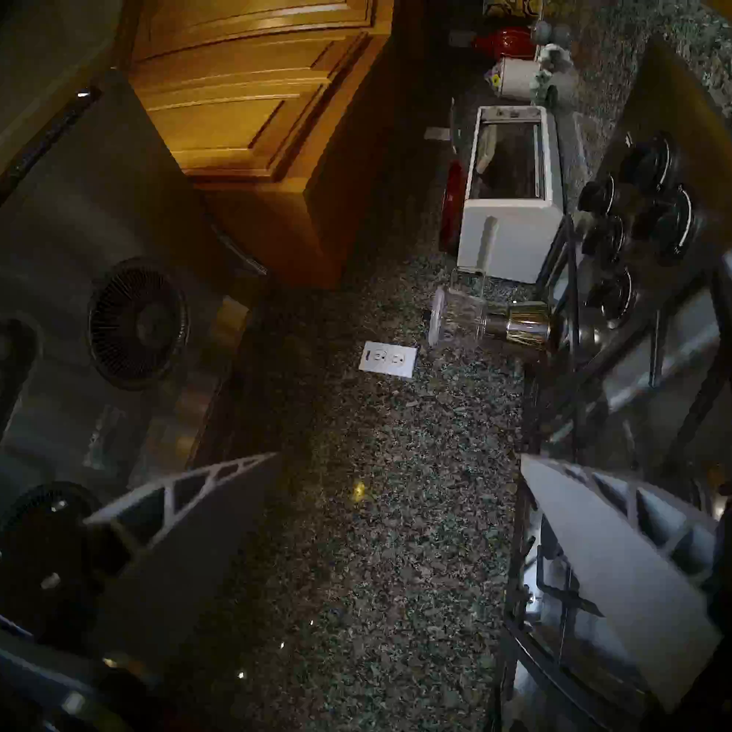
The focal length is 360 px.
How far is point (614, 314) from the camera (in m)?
0.340
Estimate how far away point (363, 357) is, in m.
0.761
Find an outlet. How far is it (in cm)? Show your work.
Pixel: (381, 356)
Edges: (361, 354), (414, 363)
Size in pixels = sqrt((414 - 361)^2 + (363 - 354)^2) = 54 px
Actual size ≈ 11.3 cm
Distance = focal length * actual size / size in pixels = 360 * 11.3 / 54 = 75.3 cm
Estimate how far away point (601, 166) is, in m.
0.428
